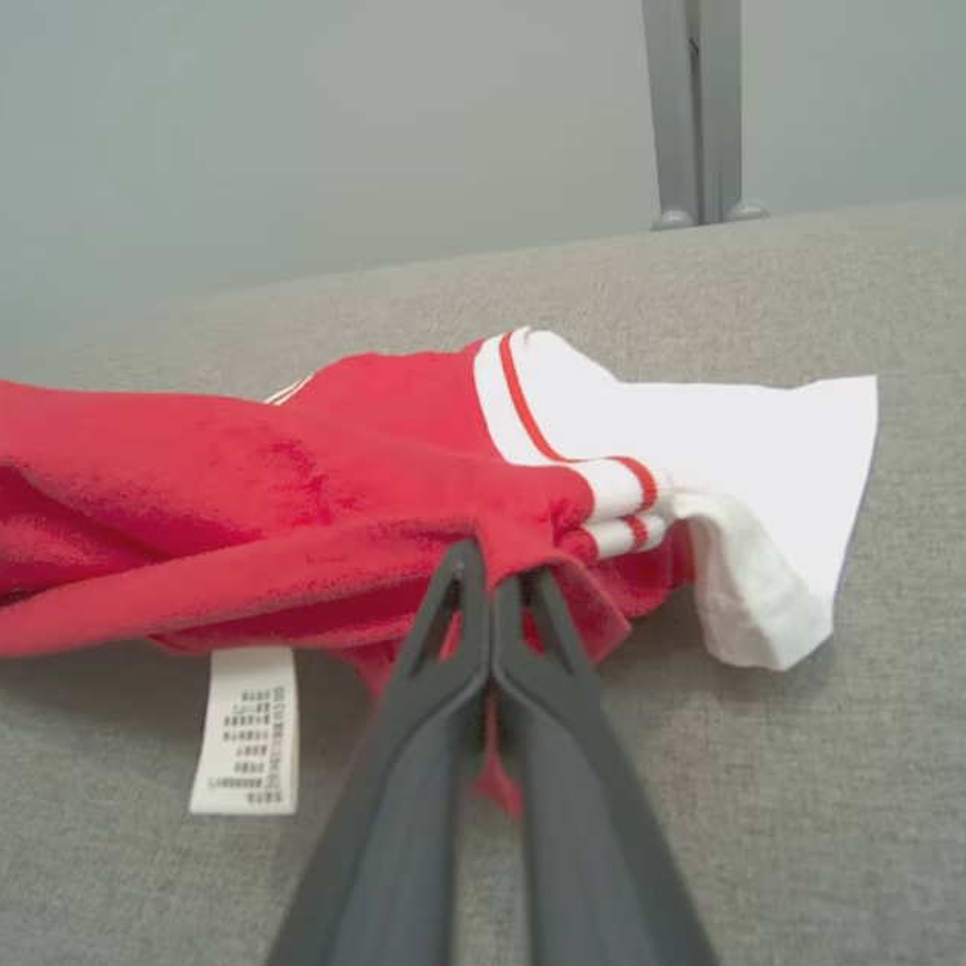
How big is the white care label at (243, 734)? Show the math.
Real size ≈ 3.0 cm
Opposite edges: (242, 814), (246, 648)
Apparent size = √((246 - 242)² + (814 - 648)²) = 166 px
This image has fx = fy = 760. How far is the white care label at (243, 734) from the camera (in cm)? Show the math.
Depth = focal length × real size / apparent size = 760 × 3.0 / 166 = 13.7 cm
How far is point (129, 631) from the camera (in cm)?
15.7
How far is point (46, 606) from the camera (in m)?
0.18
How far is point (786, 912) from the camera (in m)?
0.14
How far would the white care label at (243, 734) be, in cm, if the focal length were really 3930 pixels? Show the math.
Depth = focal length × real size / apparent size = 3930 × 3.0 / 166 = 71.0 cm
